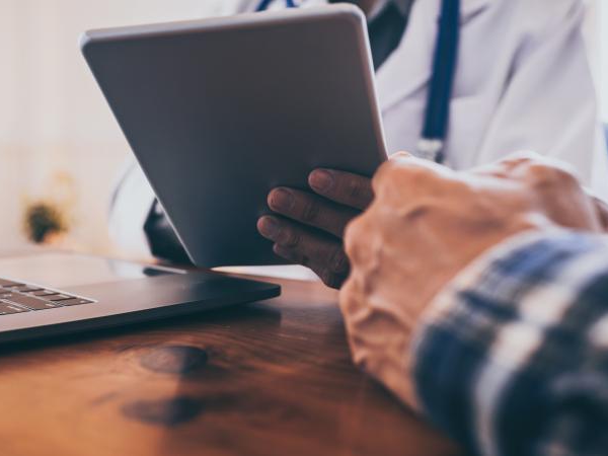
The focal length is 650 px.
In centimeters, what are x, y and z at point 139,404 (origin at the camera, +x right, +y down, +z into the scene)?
(-8, 8, 30)

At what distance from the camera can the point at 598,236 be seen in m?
0.25

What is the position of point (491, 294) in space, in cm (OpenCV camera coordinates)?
(6, 2, 23)

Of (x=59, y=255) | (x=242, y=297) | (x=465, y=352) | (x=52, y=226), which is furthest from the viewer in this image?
(x=52, y=226)

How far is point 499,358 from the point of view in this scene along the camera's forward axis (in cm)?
21

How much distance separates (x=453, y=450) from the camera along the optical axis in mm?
260

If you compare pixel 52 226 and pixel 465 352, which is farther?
pixel 52 226

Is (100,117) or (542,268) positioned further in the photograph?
(100,117)

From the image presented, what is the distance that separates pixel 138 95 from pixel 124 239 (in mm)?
609

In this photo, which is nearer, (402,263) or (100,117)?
(402,263)

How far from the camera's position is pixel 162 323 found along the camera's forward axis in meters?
0.45

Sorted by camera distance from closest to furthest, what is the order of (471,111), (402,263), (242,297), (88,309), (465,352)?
(465,352) → (402,263) → (88,309) → (242,297) → (471,111)

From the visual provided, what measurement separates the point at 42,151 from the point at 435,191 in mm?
3588

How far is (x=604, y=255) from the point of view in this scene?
0.22 metres

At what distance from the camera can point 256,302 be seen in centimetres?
54

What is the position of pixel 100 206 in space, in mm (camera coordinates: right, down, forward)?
(-1061, -114, 3362)

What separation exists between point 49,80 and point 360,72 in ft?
11.3

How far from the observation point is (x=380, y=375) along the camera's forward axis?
11.9 inches

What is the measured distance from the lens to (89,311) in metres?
0.42

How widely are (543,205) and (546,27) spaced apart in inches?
27.8

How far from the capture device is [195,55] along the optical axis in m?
0.42

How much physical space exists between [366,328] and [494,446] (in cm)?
10

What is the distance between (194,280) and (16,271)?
0.18 m
